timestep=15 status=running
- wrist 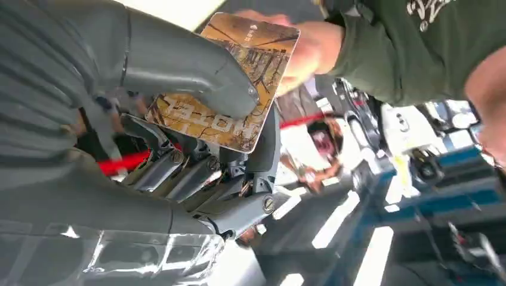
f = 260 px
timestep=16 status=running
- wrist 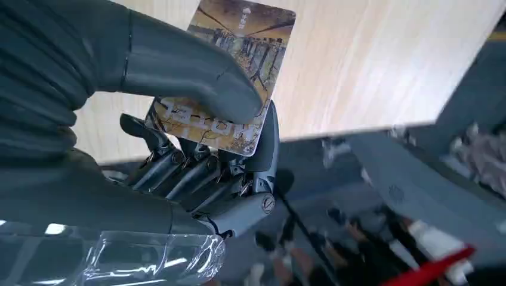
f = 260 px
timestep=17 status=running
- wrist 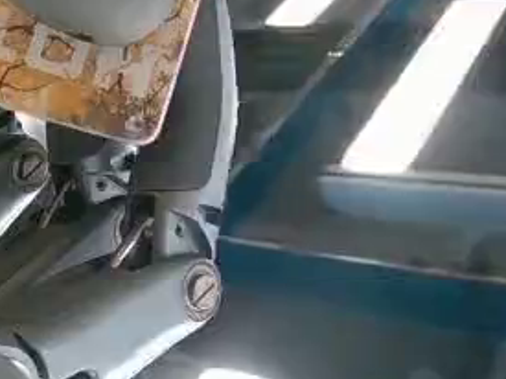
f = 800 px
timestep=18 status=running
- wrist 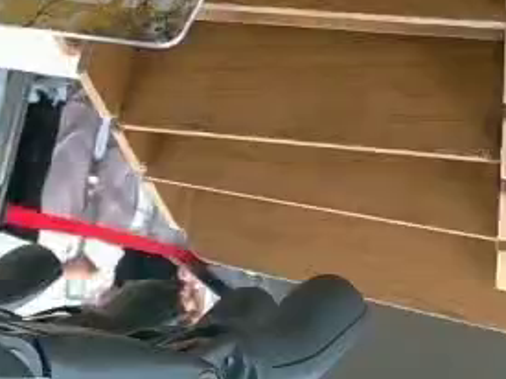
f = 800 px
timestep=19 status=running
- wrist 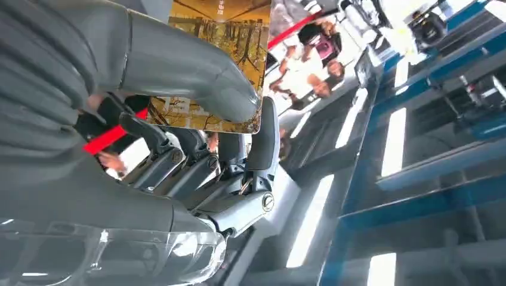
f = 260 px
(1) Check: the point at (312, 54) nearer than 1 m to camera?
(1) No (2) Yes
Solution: 1
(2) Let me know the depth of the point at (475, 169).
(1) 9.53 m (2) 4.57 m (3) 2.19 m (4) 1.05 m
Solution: 3
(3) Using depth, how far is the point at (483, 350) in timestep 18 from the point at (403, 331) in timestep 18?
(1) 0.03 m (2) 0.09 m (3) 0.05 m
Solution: 1
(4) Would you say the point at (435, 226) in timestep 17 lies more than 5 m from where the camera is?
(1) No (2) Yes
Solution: 1
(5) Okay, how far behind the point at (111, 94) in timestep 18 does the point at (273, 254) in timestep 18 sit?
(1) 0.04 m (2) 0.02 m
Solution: 1
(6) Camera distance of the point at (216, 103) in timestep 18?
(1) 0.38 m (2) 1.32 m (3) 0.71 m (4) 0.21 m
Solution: 4
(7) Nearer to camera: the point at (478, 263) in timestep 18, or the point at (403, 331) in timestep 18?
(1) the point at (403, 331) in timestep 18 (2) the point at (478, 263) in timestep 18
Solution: 2
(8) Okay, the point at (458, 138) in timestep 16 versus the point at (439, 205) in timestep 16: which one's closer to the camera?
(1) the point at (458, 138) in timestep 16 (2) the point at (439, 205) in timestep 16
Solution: 2
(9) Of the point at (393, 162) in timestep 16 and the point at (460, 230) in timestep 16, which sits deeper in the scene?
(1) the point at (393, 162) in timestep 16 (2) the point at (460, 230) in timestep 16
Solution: 1
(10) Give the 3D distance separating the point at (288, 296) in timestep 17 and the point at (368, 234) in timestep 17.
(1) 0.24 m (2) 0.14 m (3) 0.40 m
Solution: 3
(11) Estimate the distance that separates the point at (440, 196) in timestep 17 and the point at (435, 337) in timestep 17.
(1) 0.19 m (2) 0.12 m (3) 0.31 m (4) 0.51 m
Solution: 4
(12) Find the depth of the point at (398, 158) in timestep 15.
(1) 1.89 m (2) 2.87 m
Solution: 1
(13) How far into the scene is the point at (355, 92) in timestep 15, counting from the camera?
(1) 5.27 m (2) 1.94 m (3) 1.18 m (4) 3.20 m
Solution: 2
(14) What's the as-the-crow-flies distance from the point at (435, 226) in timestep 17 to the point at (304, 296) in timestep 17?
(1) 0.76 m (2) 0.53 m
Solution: 2
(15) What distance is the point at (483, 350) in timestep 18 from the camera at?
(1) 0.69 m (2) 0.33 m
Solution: 2
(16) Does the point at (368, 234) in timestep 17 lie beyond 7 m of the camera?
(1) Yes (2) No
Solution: 2
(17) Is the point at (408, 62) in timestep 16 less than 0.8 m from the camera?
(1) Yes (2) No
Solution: 1
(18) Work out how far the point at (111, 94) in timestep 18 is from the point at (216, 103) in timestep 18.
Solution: 0.03 m
